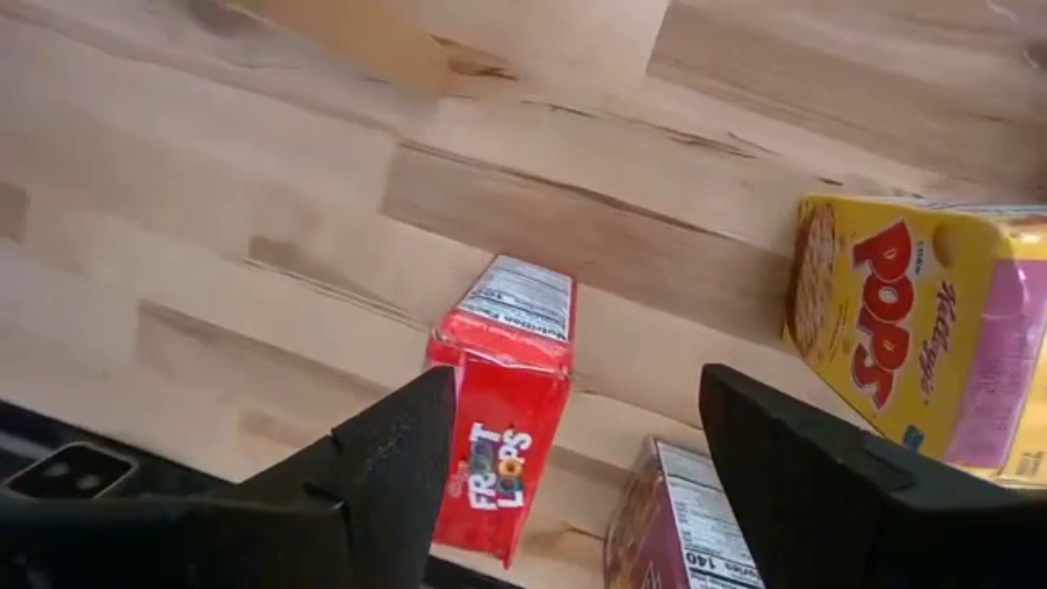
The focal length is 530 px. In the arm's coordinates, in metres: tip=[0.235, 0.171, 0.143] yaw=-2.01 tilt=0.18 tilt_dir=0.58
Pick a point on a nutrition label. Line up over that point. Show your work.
Nutrition label: pixel (517, 295)
Going straight down, the gripper lands at: (602, 251)
Gap right in the image ≈ -0.028 m
Gap up in the image ≈ -0.003 m
Image right, in the arm's axes = (cos(yaw), sin(yaw)) = (cos(-2.01), sin(-2.01)) = (-0.425, -0.905)
Image up, in the arm's axes = (-sin(yaw), cos(yaw)) = (0.905, -0.425)
Move = gap right × image right + gap up × image up = -0.028 × (-0.425, -0.905) + (-0.003) × (0.905, -0.425) = (0.009, 0.027) m
New position = tip + move = (0.235, 0.171) + (0.009, 0.027) = (0.244, 0.198) m
Distance to move = √(0.009² + 0.027²) = 0.028 m
Lined up to begin with (within 0.02 m)? 0.028 ≥ 0.02, so no
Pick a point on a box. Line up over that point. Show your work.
Box: pixel (918, 288)
Going straight down, the gripper lands at: (602, 251)
Gap right in the image ≈ 0.096 m
Gap up in the image ≈ 0.007 m (measured in the arm's xy plane; from this camera angle, the point appears below the landing spot)
Image right, in the arm's axes = (cos(yaw), sin(yaw)) = (cos(-2.01), sin(-2.01)) = (-0.425, -0.905)
Image up, in the arm's axes = (-sin(yaw), cos(yaw)) = (0.905, -0.425)
Move = gap right × image right + gap up × image up = 0.096 × (-0.425, -0.905) + 0.007 × (0.905, -0.425) = (-0.034, -0.090) m
New position = tip + move = (0.235, 0.171) + (-0.034, -0.090) = (0.201, 0.081) m
Distance to move = √((-0.034)² + (-0.090)²) = 0.096 m
Lined up to begin with (within 0.02 m)? 0.096 ≥ 0.02, so no
